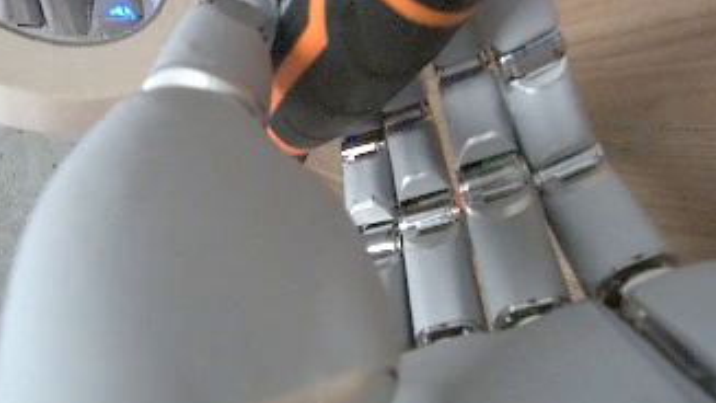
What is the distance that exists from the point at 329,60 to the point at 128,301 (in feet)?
0.22

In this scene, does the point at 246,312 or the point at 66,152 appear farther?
the point at 66,152

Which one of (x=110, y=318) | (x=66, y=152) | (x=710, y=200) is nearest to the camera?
(x=110, y=318)

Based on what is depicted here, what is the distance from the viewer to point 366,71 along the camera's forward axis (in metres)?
0.10

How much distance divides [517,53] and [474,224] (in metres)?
0.04

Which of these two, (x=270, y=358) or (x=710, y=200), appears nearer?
(x=270, y=358)

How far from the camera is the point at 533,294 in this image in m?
0.10

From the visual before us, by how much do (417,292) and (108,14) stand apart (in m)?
0.17

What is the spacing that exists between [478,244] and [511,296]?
1.3 centimetres

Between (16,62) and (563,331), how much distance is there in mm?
163

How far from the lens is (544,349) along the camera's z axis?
2.55 inches

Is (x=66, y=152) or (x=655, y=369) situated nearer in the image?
(x=655, y=369)

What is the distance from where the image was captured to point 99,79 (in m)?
0.16

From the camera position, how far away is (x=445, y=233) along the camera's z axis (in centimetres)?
11.5

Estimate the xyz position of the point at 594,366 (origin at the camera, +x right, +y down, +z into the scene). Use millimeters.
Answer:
(29, 19, 61)

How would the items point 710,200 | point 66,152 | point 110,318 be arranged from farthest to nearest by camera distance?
point 66,152 > point 710,200 > point 110,318

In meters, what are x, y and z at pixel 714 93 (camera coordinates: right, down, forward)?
(0.140, -0.039, 0.198)

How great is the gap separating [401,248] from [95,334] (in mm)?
83

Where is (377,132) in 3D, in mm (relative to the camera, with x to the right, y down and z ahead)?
(5, -17, 130)

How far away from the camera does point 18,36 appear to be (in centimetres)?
14.7

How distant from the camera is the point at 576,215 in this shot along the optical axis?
0.10m

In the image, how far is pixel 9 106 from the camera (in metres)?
0.15

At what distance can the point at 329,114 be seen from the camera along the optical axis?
0.11m
